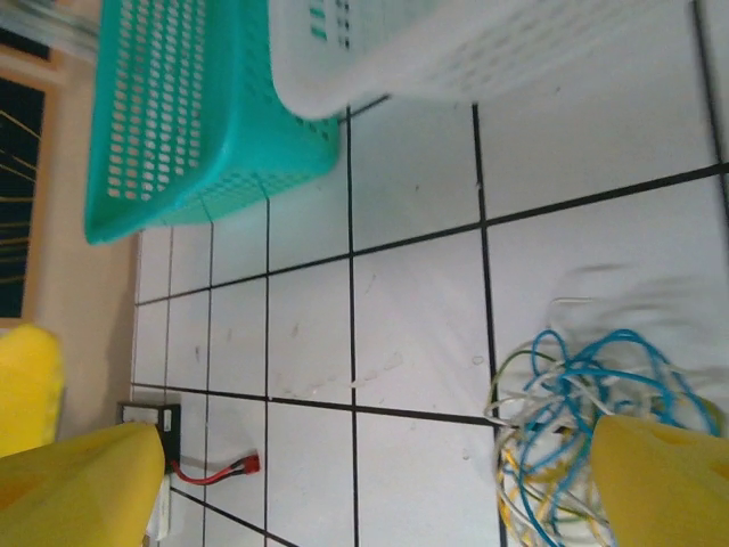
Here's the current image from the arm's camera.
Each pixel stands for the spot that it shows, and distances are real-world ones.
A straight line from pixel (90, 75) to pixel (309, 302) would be 57 cm long.
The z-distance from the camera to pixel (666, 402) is 17 cm.
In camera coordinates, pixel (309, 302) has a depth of 33 cm.
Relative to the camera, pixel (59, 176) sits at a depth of 61 cm.
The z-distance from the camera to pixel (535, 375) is 21 cm.
